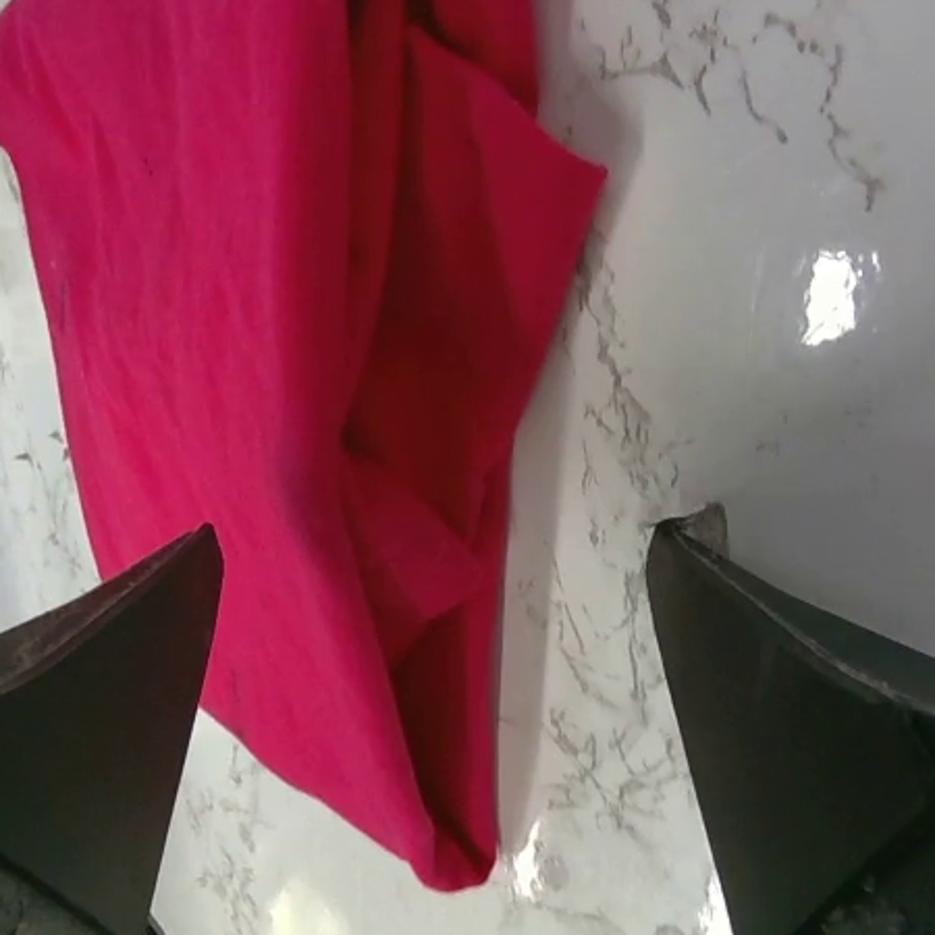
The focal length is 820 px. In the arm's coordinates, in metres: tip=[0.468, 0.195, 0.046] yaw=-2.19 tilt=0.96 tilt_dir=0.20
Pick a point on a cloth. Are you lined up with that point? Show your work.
Cloth: pixel (310, 219)
Where the gripper would land, going straight down: (548, 506)
Error right in the image ≈ -0.010 m
Error up in the image ≈ 0.059 m
Image right, in the arm's axes = (cos(yaw), sin(yaw)) = (cos(-2.19), sin(-2.19)) = (-0.580, -0.814)
Image up, in the arm's axes = (-sin(yaw), cos(yaw)) = (0.814, -0.580)
Move = error right × image right + error up × image up = -0.010 × (-0.580, -0.814) + 0.059 × (0.814, -0.580) = (0.054, -0.026) m
New position = tip + move = (0.468, 0.195) + (0.054, -0.026) = (0.522, 0.169) m
Distance to move = √(0.054² + (-0.026)²) = 0.060 m
Lined up (within 0.02 m)? 0.060 ≥ 0.02, so no
